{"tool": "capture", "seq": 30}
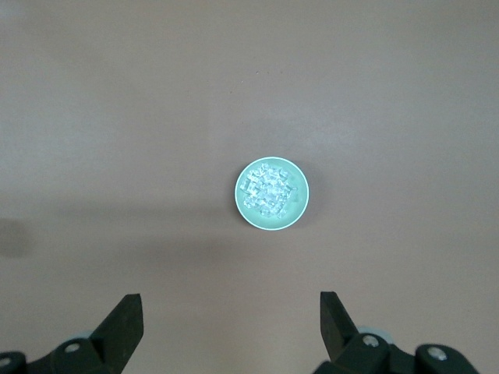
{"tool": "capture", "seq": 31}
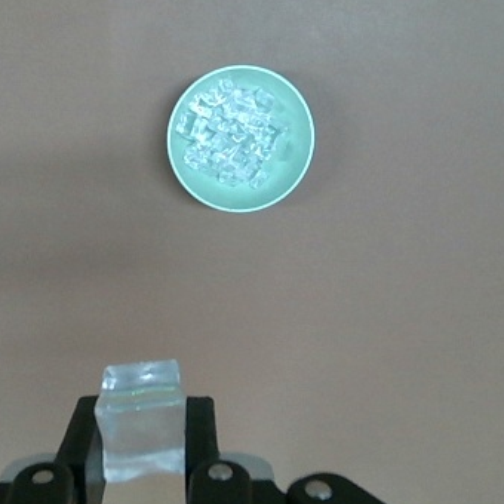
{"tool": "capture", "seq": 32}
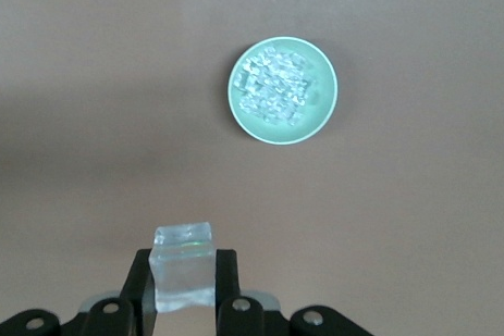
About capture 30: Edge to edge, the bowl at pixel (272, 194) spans 136 millimetres.
